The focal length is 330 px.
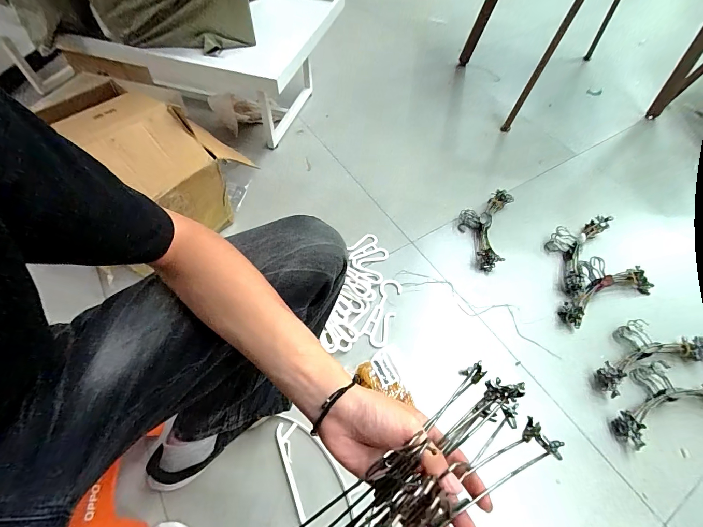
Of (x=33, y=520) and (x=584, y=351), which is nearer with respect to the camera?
(x=33, y=520)

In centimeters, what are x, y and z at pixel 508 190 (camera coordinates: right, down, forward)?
(50.6, -23.6, 107.8)

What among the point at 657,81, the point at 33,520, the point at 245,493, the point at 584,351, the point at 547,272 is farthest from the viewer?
the point at 657,81

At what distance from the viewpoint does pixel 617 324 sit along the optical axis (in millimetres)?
862

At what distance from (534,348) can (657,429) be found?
0.273 meters

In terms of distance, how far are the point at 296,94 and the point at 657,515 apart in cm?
150.0

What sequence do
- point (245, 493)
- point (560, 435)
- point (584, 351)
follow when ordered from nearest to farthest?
point (245, 493) → point (560, 435) → point (584, 351)

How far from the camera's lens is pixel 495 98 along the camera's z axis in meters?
1.313

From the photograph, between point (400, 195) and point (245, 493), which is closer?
point (245, 493)

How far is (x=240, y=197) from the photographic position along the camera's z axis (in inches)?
40.11

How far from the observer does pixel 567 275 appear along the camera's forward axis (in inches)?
36.05

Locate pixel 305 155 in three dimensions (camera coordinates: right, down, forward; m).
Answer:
(-0.156, -0.366, 1.134)

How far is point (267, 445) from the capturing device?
26.83 inches

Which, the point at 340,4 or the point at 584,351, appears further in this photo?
the point at 340,4

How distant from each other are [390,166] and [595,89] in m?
1.040

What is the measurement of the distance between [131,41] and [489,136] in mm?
1144

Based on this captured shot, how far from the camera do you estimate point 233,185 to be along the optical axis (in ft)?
3.461

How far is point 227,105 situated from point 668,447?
151.1 centimetres

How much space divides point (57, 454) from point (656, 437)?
3.371 feet

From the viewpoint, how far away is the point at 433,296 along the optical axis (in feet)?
2.891

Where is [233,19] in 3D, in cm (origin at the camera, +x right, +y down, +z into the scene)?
(-31.6, -65.5, 89.9)

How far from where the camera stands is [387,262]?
3.037ft

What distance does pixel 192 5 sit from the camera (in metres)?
0.865
